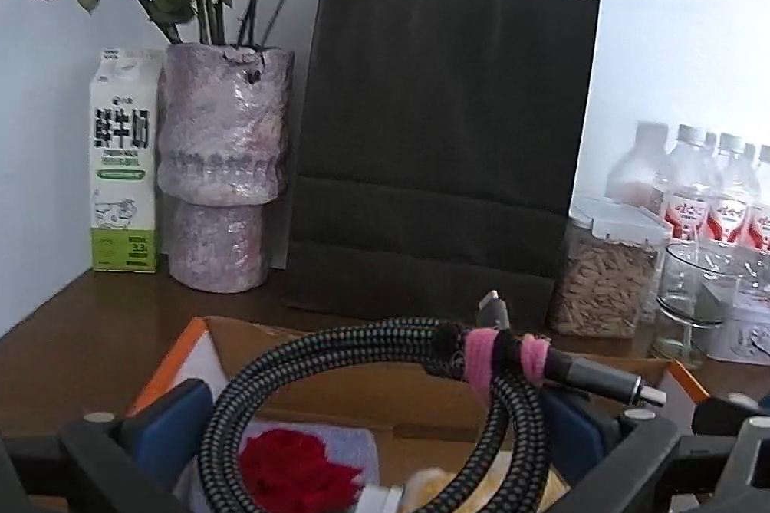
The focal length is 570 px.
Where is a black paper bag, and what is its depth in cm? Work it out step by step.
Position in the image: (439, 150)
Edge pixels: (297, 132), (576, 168)
Apparent size = √((576 − 297)² + (168 − 132)²) = 281 px
Actual size ≈ 25.7 cm
Distance from the camera = focal length × actual size / apparent size = 570 × 25.7 / 281 = 52.1 cm
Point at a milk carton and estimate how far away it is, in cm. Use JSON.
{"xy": [121, 173], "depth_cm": 54.8}
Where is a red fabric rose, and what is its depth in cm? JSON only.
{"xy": [301, 468], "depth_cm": 23.3}
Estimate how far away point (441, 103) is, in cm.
50.2
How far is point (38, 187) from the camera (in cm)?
66.5
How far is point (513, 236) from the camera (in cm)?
52.3
